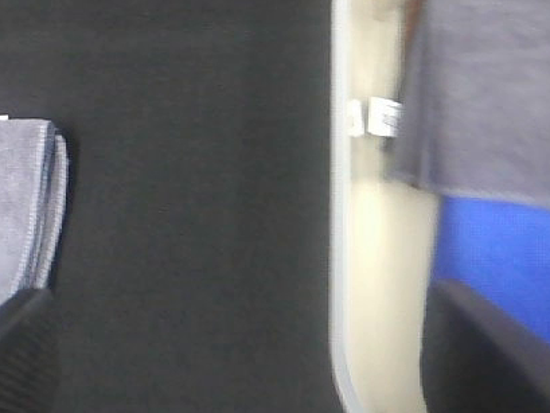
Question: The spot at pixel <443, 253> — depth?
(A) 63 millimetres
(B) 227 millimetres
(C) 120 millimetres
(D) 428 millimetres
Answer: (D) 428 millimetres

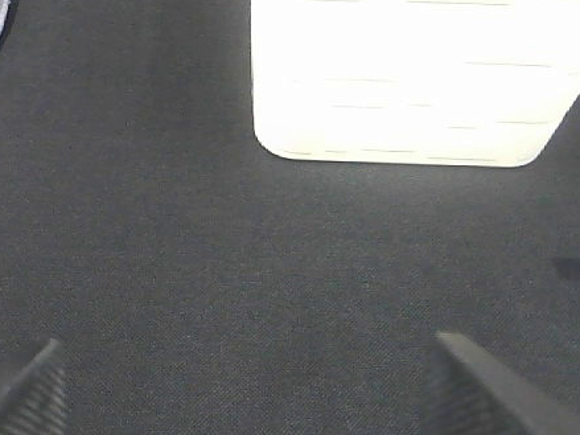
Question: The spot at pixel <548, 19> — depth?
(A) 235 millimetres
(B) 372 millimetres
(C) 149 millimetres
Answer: (B) 372 millimetres

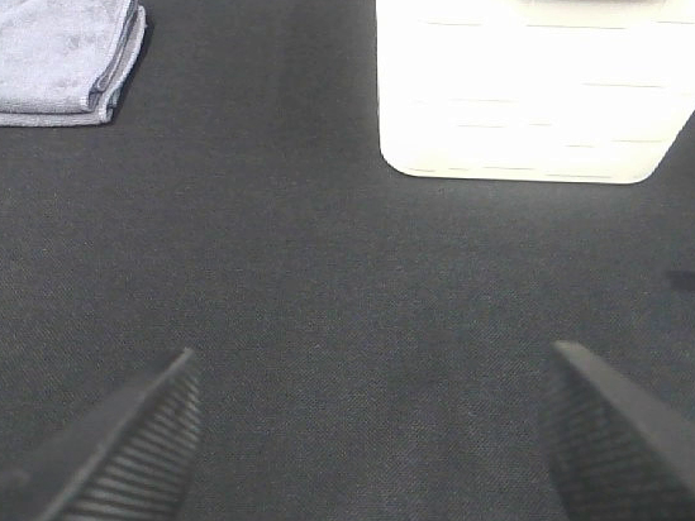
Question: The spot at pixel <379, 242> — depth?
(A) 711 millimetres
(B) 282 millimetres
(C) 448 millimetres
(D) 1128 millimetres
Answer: (C) 448 millimetres

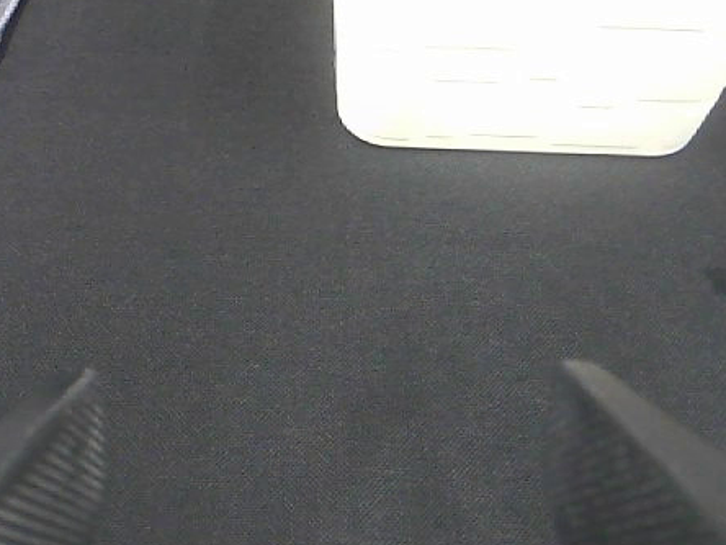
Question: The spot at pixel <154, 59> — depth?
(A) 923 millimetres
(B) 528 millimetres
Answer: (B) 528 millimetres

